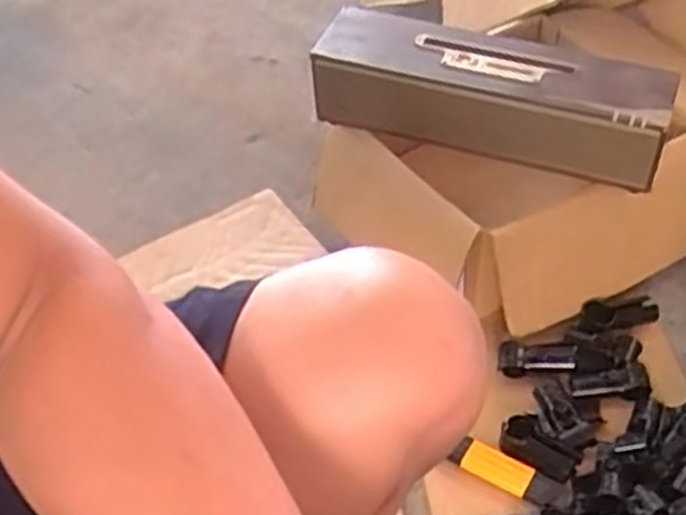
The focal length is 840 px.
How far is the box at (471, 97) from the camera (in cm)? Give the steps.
Opposite edges: (309, 55), (667, 135)
True span ~ 39.0 cm
Span in the image = sqrt((667 - 309)**2 + (135 - 55)**2) = 367 px
Distance = focal length * true span / span in the image = 840 * 39.0 / 367 = 89.3 cm
